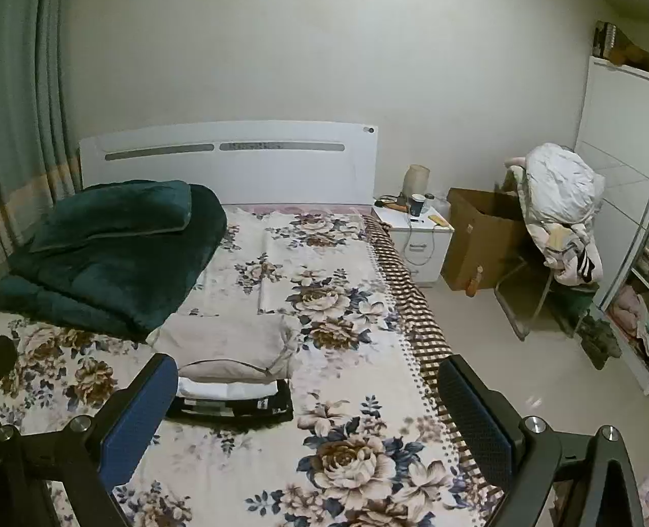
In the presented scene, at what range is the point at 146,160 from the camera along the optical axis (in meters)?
1.44

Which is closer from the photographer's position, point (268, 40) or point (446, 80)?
point (268, 40)

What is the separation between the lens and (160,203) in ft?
3.30

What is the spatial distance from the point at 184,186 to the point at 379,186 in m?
1.10

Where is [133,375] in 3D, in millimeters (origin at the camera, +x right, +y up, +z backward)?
(-503, -298, -677)

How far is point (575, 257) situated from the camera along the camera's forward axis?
47.63 inches

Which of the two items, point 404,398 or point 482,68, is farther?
point 482,68

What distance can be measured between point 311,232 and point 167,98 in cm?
104.2

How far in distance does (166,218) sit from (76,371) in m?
0.60

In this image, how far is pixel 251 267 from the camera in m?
1.14

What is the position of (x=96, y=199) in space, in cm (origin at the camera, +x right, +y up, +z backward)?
(-87.6, 25.0, -95.1)

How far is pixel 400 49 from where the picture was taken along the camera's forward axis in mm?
1330

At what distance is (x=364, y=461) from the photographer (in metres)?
0.57

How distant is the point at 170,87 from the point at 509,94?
6.467 ft

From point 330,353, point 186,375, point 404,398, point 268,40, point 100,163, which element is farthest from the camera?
point 100,163

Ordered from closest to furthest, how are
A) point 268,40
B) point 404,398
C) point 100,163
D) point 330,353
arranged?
point 404,398, point 330,353, point 268,40, point 100,163

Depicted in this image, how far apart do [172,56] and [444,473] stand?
194.2 centimetres

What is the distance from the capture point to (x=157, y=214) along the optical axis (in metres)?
0.98

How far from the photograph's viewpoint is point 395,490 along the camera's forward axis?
51.8 centimetres

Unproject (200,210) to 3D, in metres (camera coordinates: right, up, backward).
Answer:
(-0.485, 0.211, -1.148)

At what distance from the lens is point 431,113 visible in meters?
1.55

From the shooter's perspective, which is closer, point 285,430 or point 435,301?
point 285,430

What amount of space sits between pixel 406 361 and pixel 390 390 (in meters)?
0.11
